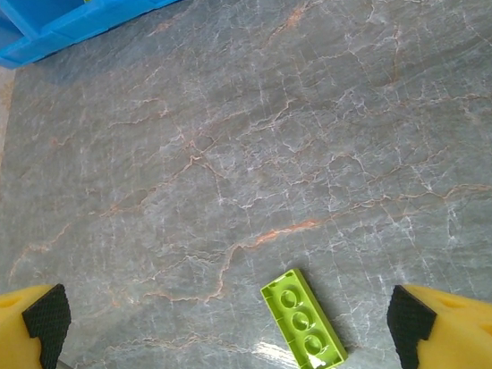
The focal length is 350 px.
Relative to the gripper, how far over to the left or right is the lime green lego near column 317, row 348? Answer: right: 5.9 centimeters
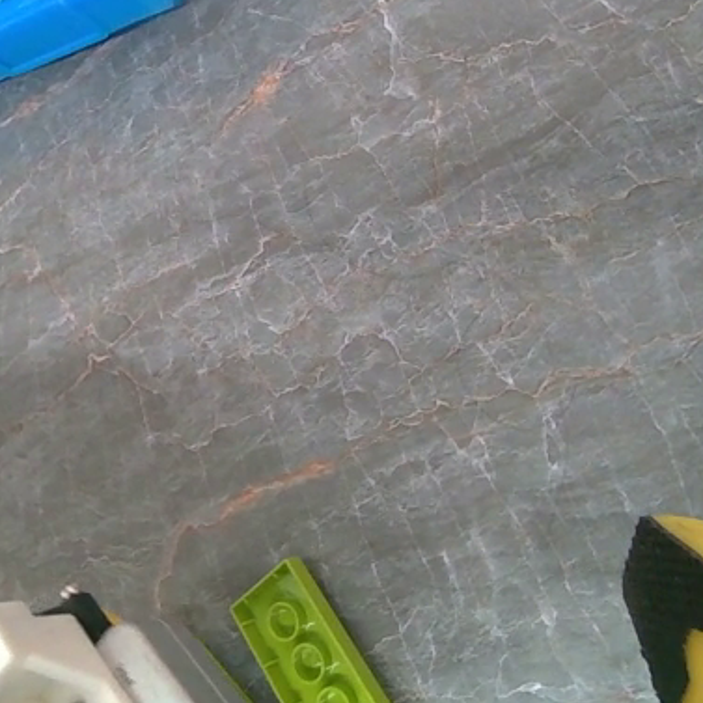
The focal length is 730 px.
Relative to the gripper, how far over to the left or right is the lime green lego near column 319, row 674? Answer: right: 1.1 centimeters
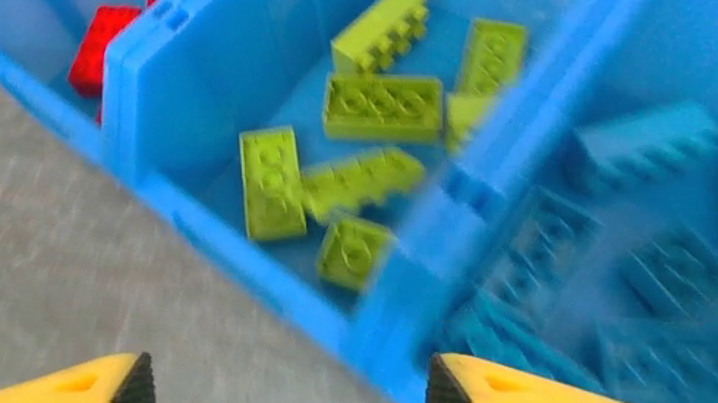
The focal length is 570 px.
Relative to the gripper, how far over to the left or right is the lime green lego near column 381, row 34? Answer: right: 5.3 centimeters
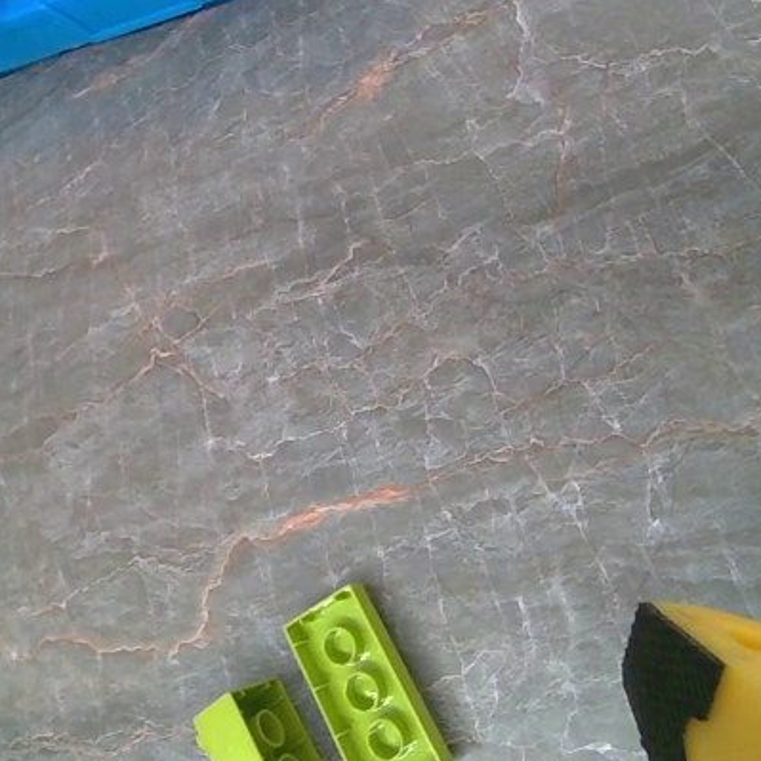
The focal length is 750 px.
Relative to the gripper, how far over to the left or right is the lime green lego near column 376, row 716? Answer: right: 2.7 centimeters
